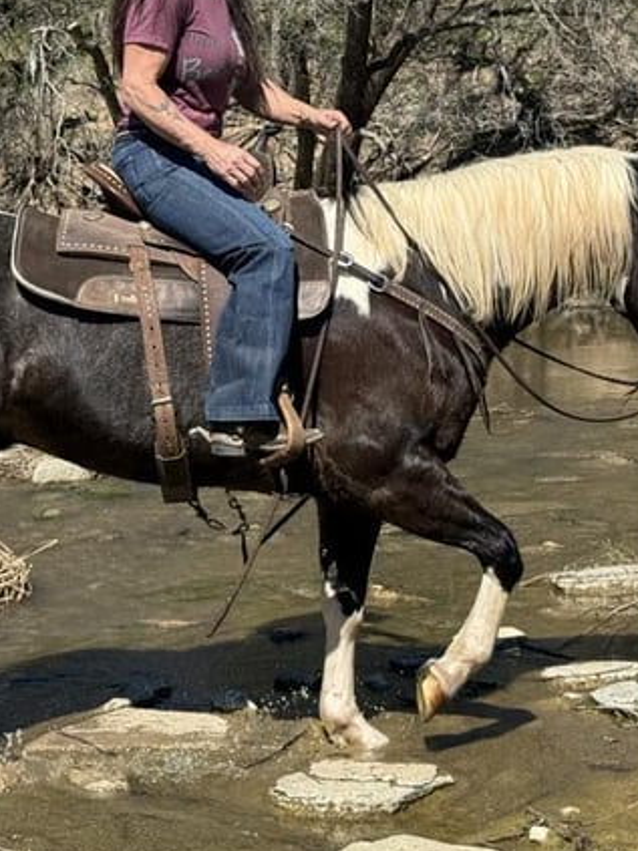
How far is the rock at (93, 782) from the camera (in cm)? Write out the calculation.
Opposite edges: (66, 780), (130, 784)
Actual span ≈ 22.9 cm
Span in the image = √((130 - 66)² + (784 - 780)²) = 64 px
Focal length ≈ 1290 px
Depth = focal length · actual span / span in the image = 1290 · 22.9 / 64 = 461.6 cm
